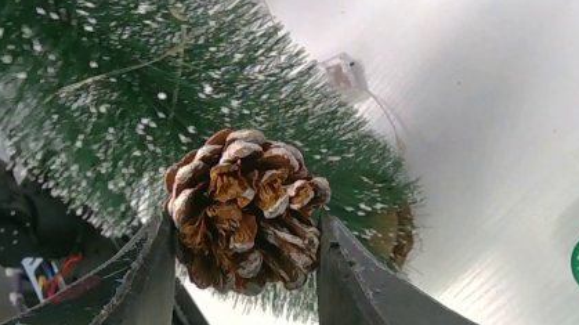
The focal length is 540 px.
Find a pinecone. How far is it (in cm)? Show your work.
Location: (243, 197)
Edge pixels: (233, 291), (255, 131)
Apparent size = √((255 - 233)² + (291 - 131)²) = 162 px
Physical size ≈ 4.2 cm
Depth = focal length × physical size / apparent size = 540 × 4.2 / 162 = 14.0 cm
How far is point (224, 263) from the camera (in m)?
0.136
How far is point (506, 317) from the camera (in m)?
0.350
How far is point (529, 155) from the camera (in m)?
0.361
